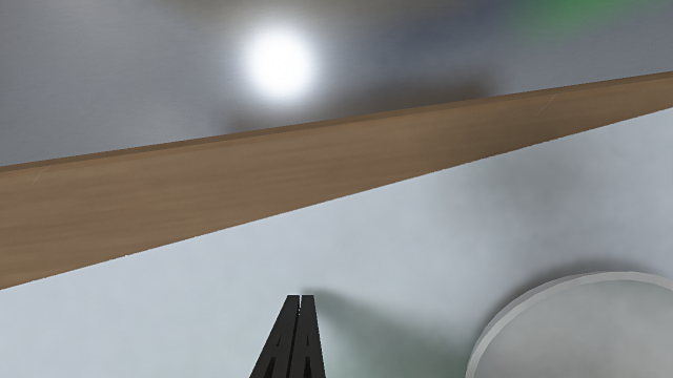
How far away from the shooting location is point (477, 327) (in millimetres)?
124

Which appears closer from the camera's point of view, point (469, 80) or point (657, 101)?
point (657, 101)

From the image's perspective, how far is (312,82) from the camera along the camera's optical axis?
2.263 feet

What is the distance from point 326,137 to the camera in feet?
0.332

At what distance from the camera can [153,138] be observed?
0.726m

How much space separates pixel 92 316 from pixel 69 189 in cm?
5.3

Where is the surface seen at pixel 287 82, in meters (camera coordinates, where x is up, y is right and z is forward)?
(0.241, -0.110, 0.689)

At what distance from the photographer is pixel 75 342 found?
12.5 cm

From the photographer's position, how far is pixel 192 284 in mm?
117

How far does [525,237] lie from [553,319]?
0.037 meters

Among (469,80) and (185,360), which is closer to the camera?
(185,360)

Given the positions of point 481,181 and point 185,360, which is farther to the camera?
point 185,360

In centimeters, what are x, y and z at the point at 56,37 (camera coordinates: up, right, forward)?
(32.8, -60.5, 65.9)

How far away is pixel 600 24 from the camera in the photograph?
65.7 centimetres

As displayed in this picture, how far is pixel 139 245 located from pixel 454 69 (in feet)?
2.371

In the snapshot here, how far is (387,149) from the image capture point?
103 mm

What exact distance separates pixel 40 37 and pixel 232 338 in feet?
2.919
